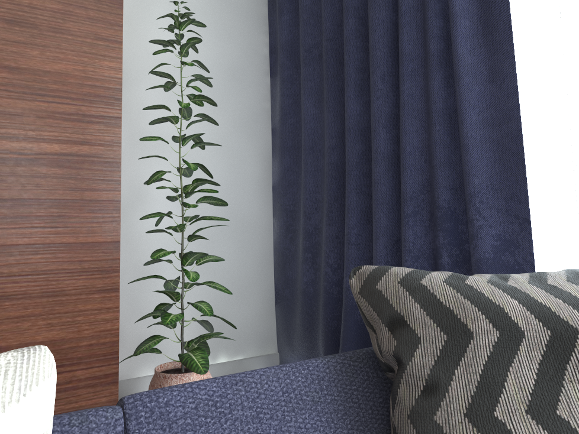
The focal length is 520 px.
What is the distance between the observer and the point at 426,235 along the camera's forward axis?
2131 millimetres

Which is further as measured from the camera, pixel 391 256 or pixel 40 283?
pixel 391 256

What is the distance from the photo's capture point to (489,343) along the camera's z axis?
0.79m

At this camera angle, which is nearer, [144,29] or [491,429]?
[491,429]

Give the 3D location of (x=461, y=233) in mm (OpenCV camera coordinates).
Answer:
(665, 62, 2032)

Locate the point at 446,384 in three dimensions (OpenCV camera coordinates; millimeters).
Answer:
(224, 238, 770)

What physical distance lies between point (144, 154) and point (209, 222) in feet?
1.65

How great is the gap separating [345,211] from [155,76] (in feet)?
4.05

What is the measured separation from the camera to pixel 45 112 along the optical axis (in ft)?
4.82

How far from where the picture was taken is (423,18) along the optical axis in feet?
6.90

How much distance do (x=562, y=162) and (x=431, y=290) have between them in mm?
1166

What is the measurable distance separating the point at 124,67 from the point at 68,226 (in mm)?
1398

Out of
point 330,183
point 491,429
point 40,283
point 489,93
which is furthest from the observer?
point 330,183

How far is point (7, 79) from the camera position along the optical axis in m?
1.42

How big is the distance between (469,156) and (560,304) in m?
1.16

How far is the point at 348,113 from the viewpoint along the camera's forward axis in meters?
2.43

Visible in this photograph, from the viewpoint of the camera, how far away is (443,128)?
203 centimetres

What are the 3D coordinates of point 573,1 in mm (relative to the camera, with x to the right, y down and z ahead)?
(923, -698, 1638)

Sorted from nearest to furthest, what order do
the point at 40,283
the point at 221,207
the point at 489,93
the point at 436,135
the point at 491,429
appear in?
1. the point at 491,429
2. the point at 40,283
3. the point at 489,93
4. the point at 436,135
5. the point at 221,207

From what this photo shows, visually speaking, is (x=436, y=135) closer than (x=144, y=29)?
Yes

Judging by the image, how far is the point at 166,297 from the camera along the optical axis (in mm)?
2732

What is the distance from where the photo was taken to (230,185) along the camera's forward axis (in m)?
2.95

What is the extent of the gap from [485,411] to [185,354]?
5.02 ft
